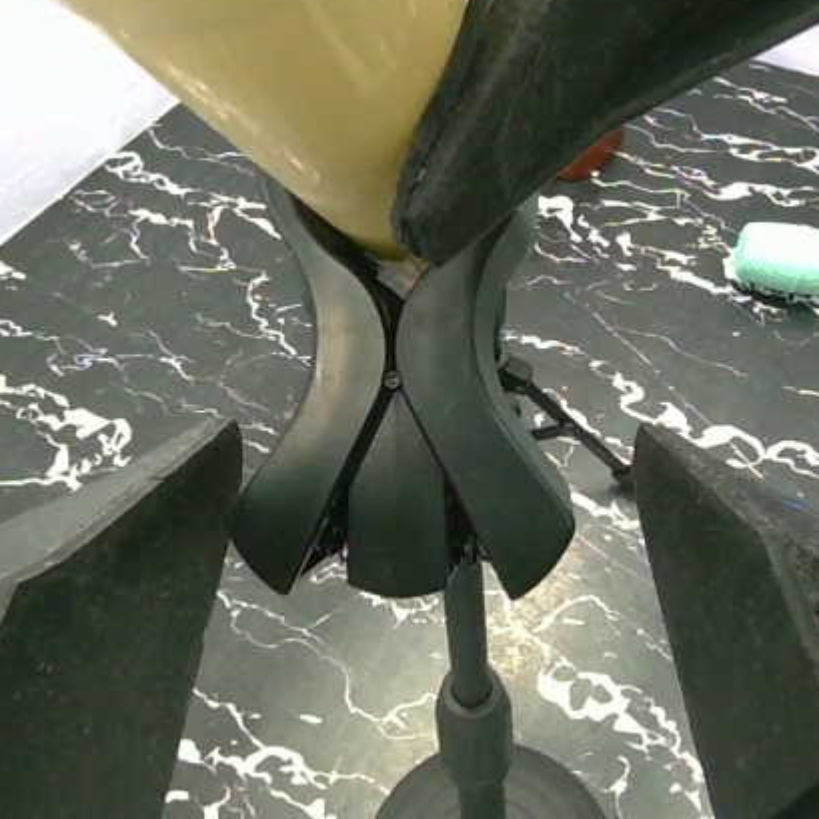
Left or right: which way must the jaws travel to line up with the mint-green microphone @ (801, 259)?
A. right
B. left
A

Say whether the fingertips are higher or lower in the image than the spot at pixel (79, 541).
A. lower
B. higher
B

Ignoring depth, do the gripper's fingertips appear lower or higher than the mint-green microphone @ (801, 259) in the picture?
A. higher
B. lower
B

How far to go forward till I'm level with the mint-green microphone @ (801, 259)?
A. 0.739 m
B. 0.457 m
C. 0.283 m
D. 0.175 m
C

